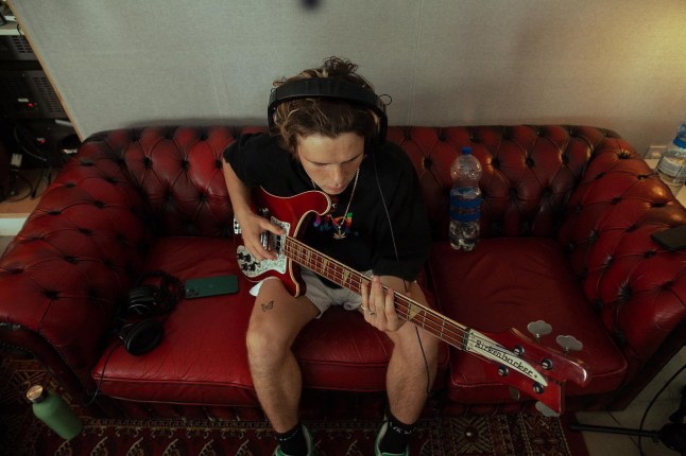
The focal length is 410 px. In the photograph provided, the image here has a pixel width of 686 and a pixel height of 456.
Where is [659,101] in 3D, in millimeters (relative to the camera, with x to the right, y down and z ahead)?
(1314, -526, 1679)

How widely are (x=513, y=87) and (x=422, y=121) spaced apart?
377 millimetres

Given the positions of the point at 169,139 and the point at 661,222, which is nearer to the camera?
the point at 661,222

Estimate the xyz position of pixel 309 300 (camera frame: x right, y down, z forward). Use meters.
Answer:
(-0.11, 0.23, 1.30)

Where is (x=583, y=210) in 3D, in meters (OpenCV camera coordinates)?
(0.87, -0.06, 1.46)

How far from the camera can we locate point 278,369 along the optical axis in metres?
1.15

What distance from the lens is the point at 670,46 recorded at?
5.01ft

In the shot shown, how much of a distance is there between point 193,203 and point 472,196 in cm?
106

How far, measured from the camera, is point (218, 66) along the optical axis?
157 centimetres

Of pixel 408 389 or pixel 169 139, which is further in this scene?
pixel 169 139

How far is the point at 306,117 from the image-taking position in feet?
3.17

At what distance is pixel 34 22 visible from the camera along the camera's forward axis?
1.46 meters

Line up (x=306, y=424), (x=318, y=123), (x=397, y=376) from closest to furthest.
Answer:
(x=318, y=123)
(x=397, y=376)
(x=306, y=424)

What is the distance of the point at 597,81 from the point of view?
5.31ft

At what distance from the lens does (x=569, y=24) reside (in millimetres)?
1477

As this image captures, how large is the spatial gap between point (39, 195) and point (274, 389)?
187 cm

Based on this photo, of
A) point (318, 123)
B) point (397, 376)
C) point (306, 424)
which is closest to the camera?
point (318, 123)

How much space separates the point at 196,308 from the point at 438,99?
1.22 metres

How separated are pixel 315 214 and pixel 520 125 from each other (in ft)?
3.09

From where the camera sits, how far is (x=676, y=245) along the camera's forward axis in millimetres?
1134

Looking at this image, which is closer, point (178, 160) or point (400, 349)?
point (400, 349)

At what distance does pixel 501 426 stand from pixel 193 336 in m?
1.11

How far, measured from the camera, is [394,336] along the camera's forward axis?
3.98 ft
